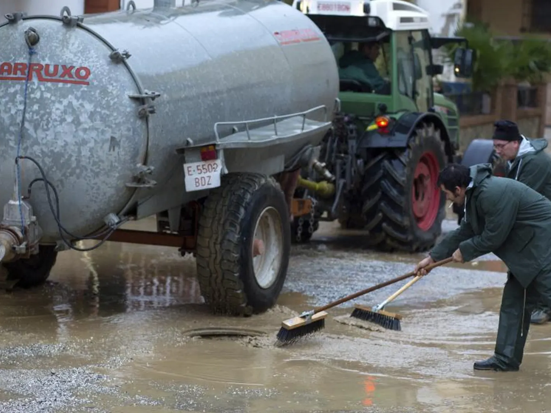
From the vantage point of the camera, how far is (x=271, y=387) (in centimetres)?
1292

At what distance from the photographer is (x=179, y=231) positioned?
17.0m

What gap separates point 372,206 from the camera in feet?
73.0

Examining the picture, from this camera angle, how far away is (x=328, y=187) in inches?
858

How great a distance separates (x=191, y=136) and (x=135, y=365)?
2577 millimetres

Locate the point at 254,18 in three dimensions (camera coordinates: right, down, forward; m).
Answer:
(-0.18, -1.57, 18.42)

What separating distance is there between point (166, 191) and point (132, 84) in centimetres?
142

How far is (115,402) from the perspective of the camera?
1204 centimetres

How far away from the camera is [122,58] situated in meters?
14.7

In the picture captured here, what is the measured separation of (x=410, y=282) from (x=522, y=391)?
8.81 feet

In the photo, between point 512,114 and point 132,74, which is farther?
point 512,114

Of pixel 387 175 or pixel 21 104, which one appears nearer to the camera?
pixel 21 104

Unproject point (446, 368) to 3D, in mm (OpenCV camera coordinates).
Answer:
(1087, 1035, 14081)

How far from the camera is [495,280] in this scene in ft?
66.3

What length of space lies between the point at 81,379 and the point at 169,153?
291cm

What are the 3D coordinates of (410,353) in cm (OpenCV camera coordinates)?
(91, 99, 1482)

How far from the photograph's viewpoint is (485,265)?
2186 cm

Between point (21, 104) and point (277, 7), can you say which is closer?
point (21, 104)

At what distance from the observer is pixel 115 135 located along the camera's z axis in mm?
14616

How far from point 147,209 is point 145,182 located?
678 mm

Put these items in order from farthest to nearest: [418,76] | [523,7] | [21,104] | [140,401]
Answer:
[523,7]
[418,76]
[21,104]
[140,401]

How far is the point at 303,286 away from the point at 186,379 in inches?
245

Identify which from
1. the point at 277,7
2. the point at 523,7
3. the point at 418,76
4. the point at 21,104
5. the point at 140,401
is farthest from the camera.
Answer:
the point at 523,7
